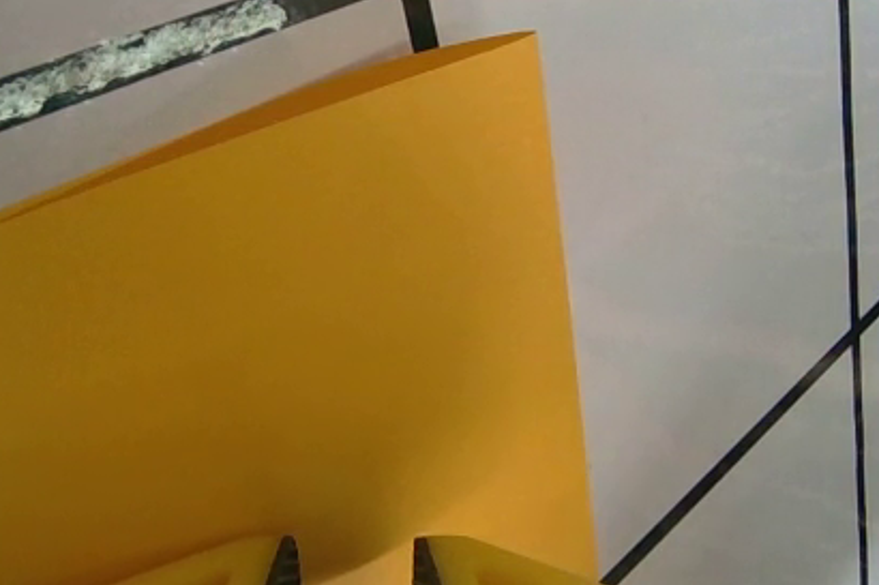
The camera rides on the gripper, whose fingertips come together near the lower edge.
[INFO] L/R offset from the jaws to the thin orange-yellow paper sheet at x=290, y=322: 6 millimeters to the left
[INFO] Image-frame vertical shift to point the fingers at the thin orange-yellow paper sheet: Up
